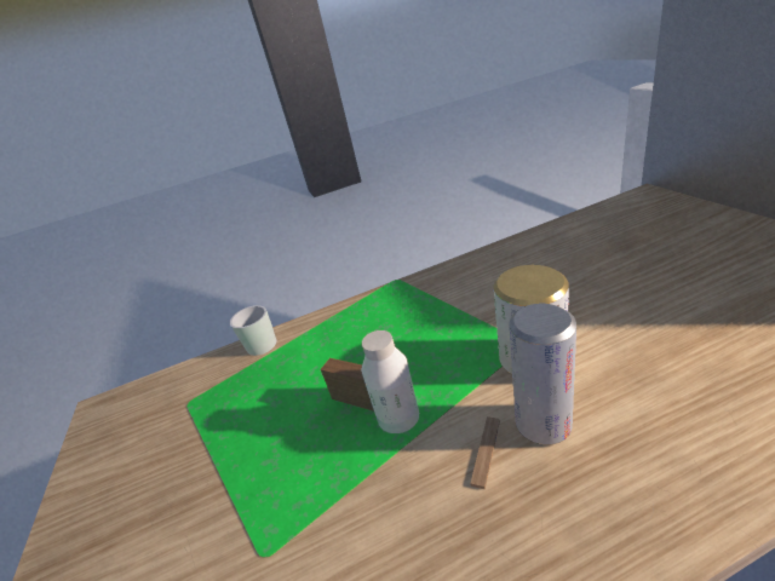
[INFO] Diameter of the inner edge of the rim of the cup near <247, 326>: 5 cm
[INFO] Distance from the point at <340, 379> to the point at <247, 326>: 18 cm
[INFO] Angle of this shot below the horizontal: 32 deg
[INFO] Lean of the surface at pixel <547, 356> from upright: 0 deg
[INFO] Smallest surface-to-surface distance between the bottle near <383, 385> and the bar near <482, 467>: 7 cm
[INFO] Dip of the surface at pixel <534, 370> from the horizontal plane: 90 deg
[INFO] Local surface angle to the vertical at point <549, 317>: 90 deg
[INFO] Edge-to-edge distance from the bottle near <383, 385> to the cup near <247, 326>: 22 cm
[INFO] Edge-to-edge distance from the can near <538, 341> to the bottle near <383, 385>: 10 cm
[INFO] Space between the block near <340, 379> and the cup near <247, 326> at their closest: 15 cm
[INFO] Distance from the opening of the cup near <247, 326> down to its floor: 5 cm
